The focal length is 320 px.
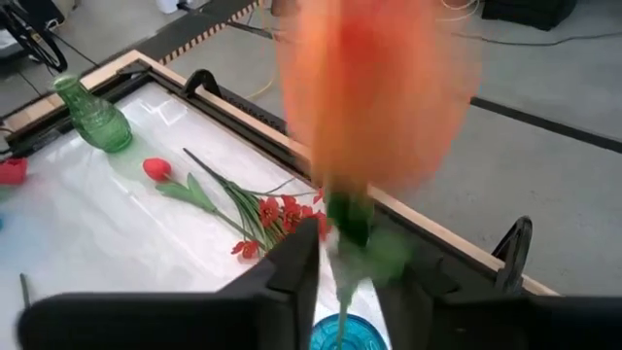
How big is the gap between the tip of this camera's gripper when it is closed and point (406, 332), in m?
0.04

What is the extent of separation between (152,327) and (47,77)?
3.58 meters

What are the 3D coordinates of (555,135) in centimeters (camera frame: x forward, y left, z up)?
(147.3, -113.9, 19.4)

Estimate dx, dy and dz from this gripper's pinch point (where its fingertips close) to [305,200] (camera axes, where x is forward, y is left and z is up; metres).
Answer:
(0.326, 0.023, -0.015)

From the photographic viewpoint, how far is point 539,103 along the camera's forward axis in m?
1.61

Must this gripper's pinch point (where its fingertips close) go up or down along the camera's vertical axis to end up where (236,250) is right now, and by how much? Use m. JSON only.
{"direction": "down", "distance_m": 0.075}

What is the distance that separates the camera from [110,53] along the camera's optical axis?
2732 millimetres

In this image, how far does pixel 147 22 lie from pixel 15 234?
3.25 m

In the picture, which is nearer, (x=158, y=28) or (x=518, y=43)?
(x=518, y=43)

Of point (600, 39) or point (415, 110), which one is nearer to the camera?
point (415, 110)

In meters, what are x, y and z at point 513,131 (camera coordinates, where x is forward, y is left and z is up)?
(1.528, -0.974, 0.219)

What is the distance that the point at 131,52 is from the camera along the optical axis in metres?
0.79

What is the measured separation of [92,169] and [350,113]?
0.61 metres

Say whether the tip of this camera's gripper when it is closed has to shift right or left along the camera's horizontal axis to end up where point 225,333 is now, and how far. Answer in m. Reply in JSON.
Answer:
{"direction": "left", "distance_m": 0.021}

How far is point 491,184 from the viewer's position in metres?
1.37

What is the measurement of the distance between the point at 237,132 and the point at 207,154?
0.06 m

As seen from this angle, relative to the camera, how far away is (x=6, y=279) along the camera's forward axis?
0.43m

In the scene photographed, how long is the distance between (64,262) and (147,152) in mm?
206

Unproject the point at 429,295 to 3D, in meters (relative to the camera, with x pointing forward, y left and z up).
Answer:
(0.060, -0.022, -0.023)

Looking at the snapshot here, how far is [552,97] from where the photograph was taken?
1631 millimetres

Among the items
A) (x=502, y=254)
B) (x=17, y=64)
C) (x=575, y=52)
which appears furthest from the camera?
(x=17, y=64)

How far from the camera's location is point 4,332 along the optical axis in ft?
1.25

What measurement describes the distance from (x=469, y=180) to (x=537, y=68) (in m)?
0.95

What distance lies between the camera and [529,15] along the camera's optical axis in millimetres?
2027

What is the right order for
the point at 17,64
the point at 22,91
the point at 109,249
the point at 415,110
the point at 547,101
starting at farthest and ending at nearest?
1. the point at 17,64
2. the point at 22,91
3. the point at 547,101
4. the point at 109,249
5. the point at 415,110

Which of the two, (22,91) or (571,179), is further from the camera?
(22,91)

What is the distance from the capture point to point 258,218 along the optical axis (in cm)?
39.9
